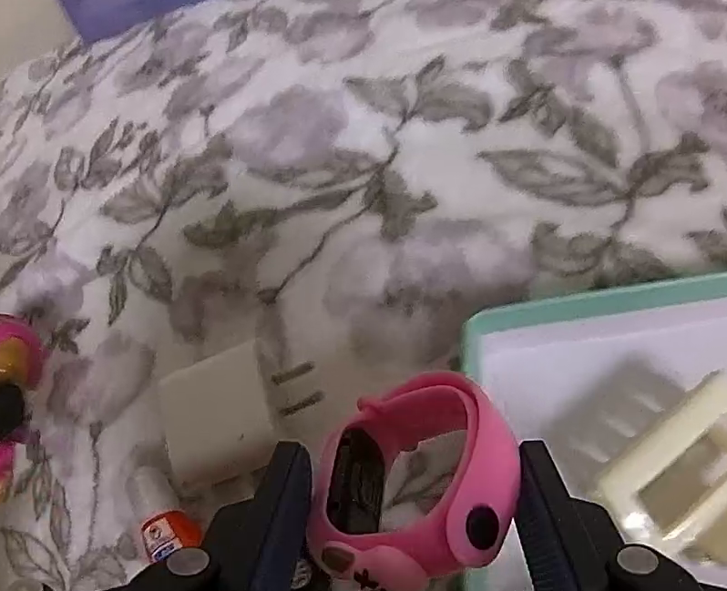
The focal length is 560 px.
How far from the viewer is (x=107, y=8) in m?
0.373

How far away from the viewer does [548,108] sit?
228 millimetres

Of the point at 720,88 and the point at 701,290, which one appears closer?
the point at 701,290

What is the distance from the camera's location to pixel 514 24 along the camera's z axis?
25.9 cm

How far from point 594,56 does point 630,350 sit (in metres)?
0.148

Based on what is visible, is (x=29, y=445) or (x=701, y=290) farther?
(x=29, y=445)

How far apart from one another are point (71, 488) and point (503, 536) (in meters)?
0.207

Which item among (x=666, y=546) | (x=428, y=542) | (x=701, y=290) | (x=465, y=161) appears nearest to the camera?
(x=428, y=542)

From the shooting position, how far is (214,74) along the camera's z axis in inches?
12.33

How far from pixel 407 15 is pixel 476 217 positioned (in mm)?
146

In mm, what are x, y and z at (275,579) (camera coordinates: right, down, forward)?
(-15, 47, 84)

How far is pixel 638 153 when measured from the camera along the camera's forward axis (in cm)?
20.7

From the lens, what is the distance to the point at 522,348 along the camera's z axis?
18.5cm

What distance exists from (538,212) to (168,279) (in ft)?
0.545

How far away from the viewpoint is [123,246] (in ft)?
0.892

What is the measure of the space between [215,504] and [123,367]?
82mm

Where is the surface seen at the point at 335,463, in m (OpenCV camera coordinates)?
(-0.007, 0.038, 0.123)

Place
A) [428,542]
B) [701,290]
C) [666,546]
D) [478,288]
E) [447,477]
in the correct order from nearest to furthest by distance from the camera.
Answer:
[428,542], [666,546], [701,290], [447,477], [478,288]

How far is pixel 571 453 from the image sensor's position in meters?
0.166

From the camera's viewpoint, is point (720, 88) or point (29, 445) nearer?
point (720, 88)

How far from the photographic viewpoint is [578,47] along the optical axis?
240 millimetres

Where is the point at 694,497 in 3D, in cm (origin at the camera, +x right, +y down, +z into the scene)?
(9.4, 5.8, 13.2)

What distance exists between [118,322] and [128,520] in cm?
9.4
